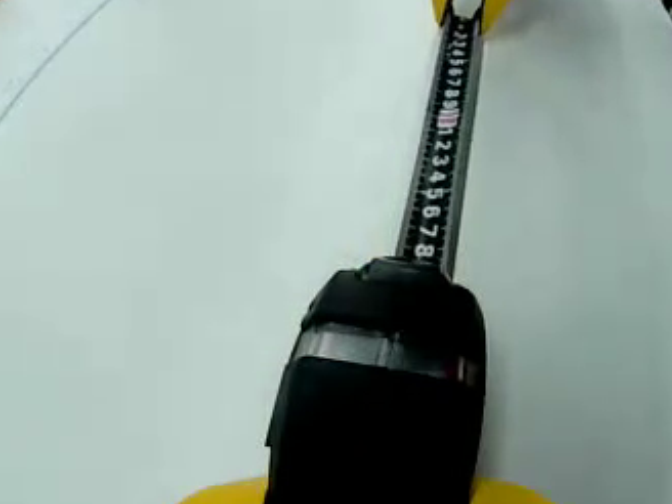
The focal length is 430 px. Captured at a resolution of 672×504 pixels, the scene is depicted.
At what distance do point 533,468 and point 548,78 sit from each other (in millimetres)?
236

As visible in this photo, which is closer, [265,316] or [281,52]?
[265,316]

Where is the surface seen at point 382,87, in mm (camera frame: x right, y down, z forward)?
(26, -101, 249)

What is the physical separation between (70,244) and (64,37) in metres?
0.301

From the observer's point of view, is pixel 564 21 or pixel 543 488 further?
pixel 564 21

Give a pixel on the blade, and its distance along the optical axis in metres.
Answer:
(439, 150), 0.213 metres

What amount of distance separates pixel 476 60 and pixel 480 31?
34 mm

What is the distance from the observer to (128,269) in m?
0.205

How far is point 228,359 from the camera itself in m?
0.179

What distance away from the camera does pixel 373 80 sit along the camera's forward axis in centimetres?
25.2

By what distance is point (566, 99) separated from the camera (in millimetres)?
235

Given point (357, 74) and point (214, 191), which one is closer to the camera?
point (214, 191)

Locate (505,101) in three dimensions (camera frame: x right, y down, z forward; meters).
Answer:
(0.100, -0.093, 0.237)

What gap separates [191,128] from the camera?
0.815 ft

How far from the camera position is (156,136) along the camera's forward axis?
0.818 feet

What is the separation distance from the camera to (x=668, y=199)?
0.643 ft

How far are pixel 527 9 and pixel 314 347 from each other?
34.2 centimetres

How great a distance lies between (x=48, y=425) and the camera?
0.169m
